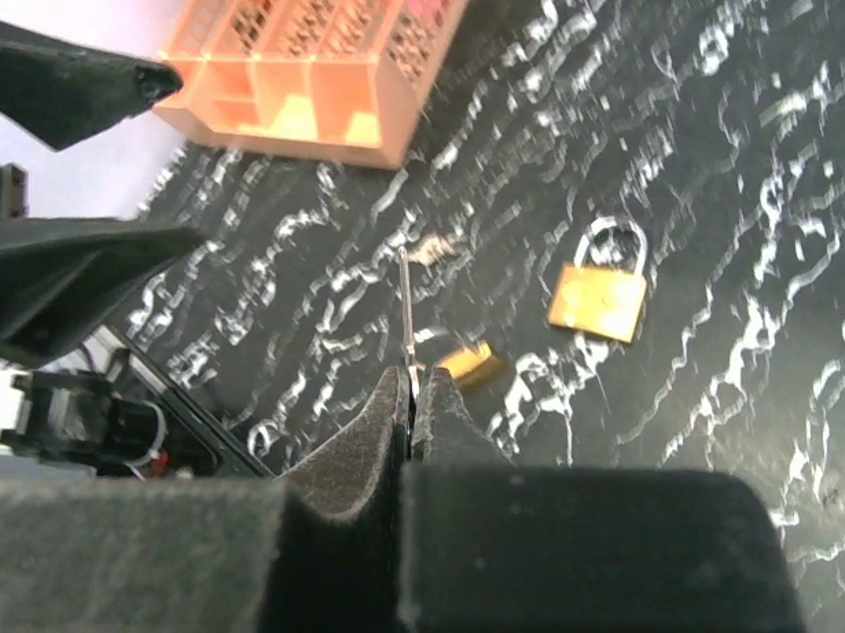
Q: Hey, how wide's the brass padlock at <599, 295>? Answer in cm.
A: about 7 centimeters
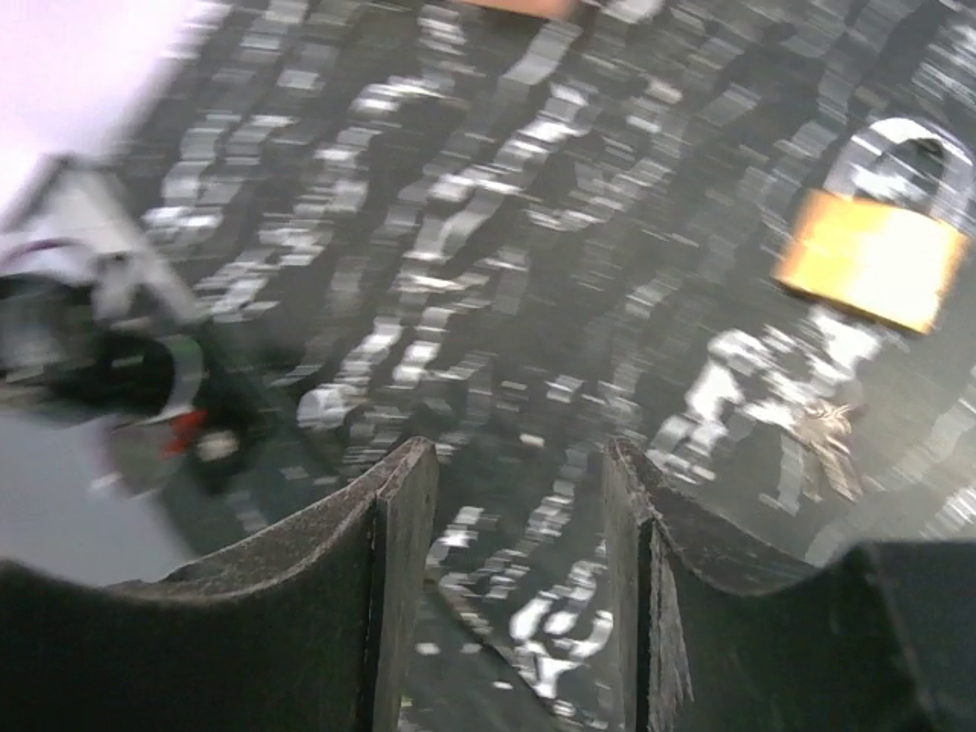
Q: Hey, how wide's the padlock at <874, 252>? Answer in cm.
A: about 7 centimeters
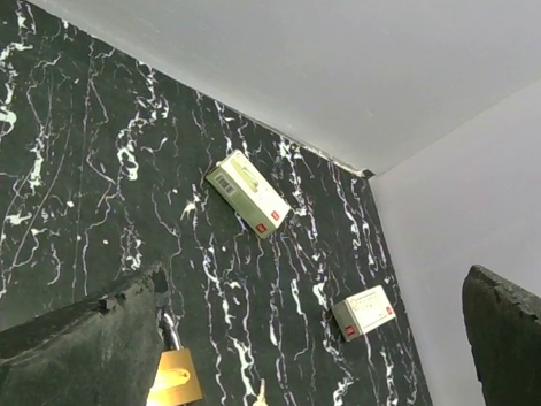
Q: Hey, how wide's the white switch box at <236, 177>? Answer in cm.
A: about 6 centimeters
